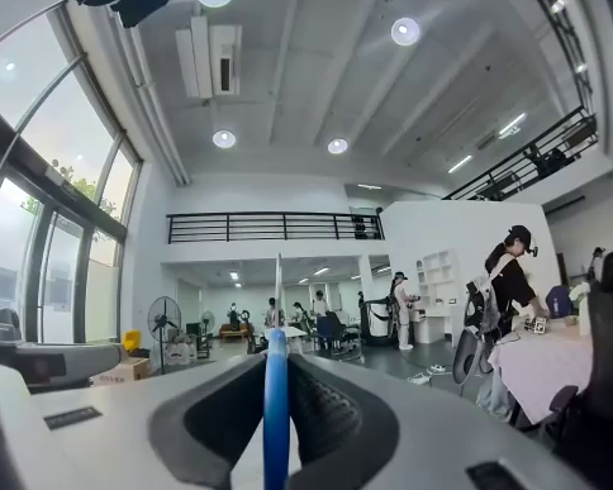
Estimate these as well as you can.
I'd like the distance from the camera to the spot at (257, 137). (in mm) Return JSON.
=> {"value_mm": 5049}
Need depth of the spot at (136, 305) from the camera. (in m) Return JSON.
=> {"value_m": 2.435}
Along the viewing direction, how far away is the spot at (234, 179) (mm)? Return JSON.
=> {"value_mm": 4920}
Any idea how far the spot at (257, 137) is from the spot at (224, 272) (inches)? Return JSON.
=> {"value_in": 165.3}
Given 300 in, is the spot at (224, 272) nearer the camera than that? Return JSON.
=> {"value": true}
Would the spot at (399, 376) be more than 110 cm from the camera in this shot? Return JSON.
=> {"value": true}
